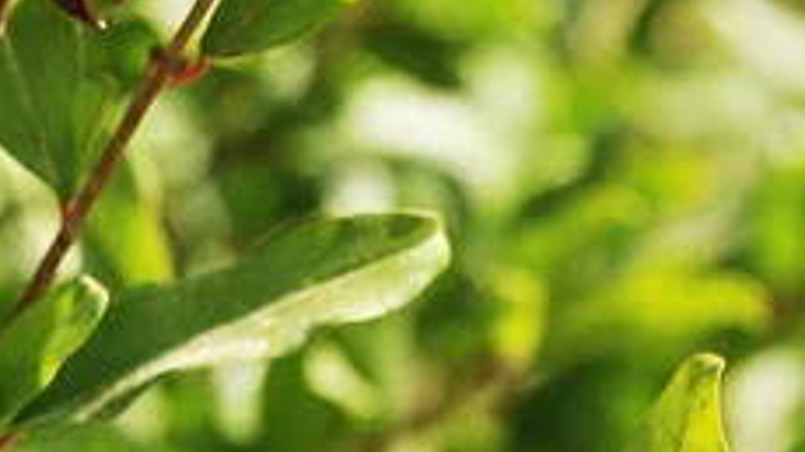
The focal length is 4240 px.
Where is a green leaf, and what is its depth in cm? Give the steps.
Location: (246, 310)
Edges: (22, 418), (442, 233)
Apparent size = √((442 − 22)² + (418 − 233)²) = 459 px
Real size ≈ 6.6 cm
Distance from the camera = focal length × real size ÷ apparent size = 4240 × 6.6 ÷ 459 = 61.0 cm
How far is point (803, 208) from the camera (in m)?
0.90
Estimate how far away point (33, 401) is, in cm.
61.2
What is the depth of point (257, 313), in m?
0.61
